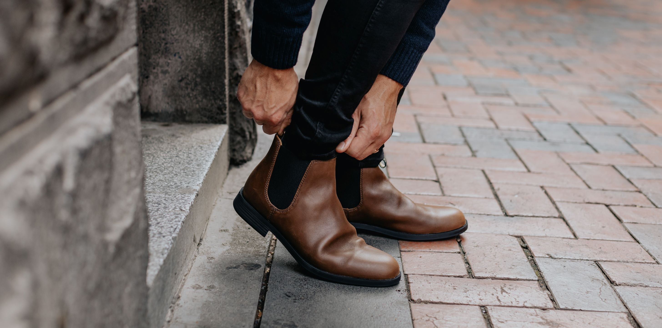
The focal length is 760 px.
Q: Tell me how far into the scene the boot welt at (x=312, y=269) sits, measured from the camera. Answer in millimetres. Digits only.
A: 1228
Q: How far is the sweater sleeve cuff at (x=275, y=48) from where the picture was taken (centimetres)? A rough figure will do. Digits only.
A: 113
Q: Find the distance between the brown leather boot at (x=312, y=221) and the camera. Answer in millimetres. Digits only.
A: 1221
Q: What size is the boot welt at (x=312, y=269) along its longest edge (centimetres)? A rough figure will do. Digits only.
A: 29
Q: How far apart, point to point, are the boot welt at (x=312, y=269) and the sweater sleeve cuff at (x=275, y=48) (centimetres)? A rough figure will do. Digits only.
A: 36
